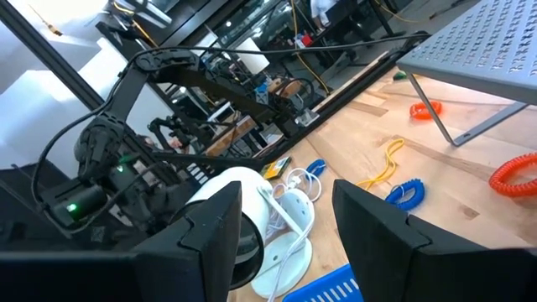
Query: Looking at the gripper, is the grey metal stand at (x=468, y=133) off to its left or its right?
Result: right
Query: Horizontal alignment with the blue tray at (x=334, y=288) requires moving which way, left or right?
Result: right
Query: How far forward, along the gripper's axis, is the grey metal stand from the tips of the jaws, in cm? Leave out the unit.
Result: 24.1
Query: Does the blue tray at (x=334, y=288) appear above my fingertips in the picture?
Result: no
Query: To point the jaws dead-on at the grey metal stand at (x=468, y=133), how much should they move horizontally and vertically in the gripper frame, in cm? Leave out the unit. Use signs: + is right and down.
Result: 24.9, 4.7
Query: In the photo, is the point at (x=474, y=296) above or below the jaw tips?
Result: below
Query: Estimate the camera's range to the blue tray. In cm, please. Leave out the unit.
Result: 24.8
